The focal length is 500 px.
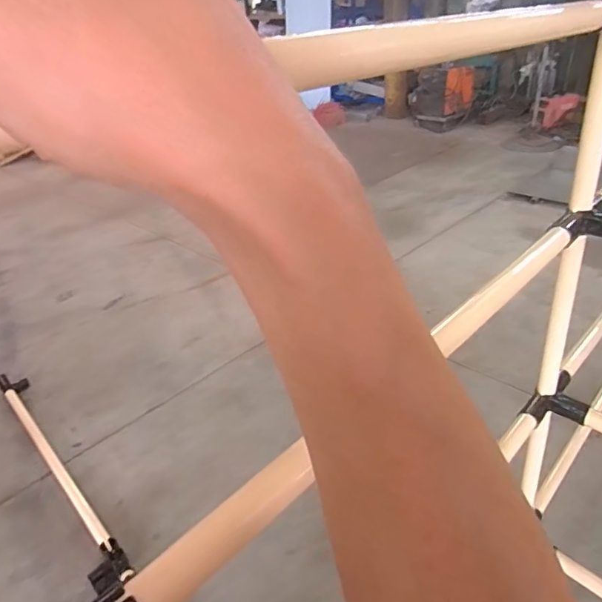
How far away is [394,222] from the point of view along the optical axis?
246.2 cm

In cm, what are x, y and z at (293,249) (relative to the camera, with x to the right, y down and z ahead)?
(-0.2, -1.2, 11.2)

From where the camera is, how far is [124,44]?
0.097m

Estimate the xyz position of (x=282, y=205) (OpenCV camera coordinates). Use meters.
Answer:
(-0.004, -0.021, 0.109)

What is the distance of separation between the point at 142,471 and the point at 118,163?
146.8cm

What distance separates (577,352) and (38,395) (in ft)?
5.355

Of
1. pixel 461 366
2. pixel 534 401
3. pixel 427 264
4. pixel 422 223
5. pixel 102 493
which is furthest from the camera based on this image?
pixel 422 223

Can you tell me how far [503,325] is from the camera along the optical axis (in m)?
1.673

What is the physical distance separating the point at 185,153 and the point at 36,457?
164.8cm

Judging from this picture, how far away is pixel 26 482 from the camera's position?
145.1 centimetres

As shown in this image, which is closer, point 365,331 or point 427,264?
point 365,331

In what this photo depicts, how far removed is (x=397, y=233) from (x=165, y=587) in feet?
7.401

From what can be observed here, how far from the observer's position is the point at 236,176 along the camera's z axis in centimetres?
10.8

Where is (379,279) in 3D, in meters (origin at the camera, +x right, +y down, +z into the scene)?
(0.018, -0.005, 0.114)

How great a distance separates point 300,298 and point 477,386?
1.701 metres

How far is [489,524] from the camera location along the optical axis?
124 millimetres

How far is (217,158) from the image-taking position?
0.349ft

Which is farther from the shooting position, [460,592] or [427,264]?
[427,264]

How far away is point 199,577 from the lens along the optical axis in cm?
27.9

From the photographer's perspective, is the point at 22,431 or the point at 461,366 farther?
the point at 461,366

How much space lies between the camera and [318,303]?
0.115 m

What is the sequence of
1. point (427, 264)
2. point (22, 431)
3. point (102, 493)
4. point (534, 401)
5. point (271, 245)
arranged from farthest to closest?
point (427, 264) → point (22, 431) → point (102, 493) → point (534, 401) → point (271, 245)

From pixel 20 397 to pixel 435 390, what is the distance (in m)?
1.861
